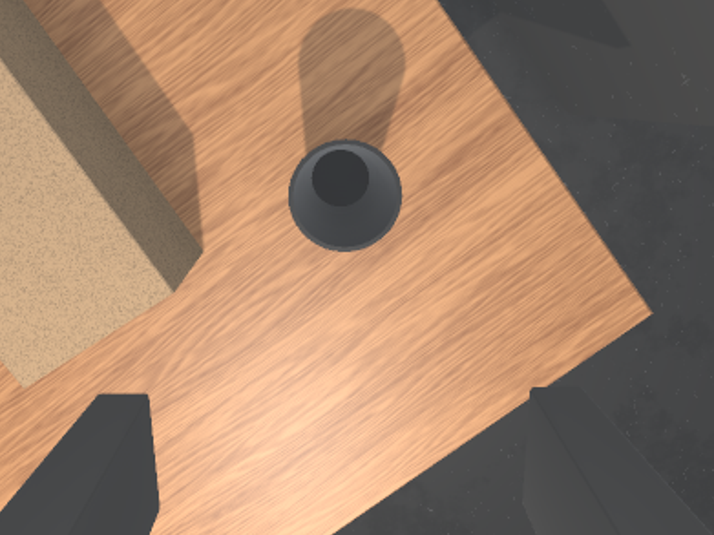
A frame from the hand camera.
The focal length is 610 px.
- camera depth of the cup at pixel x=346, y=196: 43.5 cm.
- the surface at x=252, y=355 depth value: 46.9 cm.
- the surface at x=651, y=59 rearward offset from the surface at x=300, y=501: 19.6 cm.
